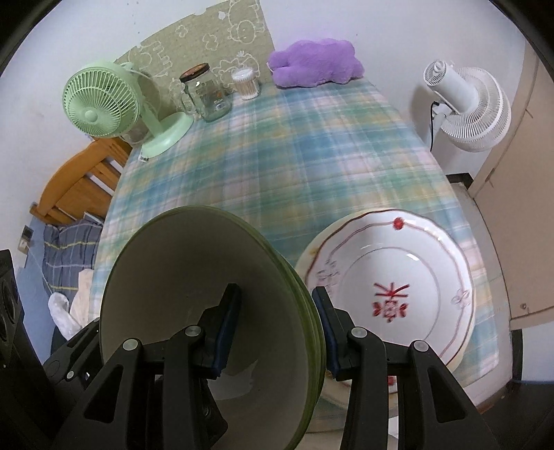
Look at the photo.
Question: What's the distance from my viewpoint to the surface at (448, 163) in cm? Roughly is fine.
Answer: 80cm

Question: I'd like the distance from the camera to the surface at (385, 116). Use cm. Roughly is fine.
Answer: 32cm

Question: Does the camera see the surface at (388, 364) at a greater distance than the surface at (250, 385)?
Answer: no

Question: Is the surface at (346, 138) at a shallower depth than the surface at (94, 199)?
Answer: yes

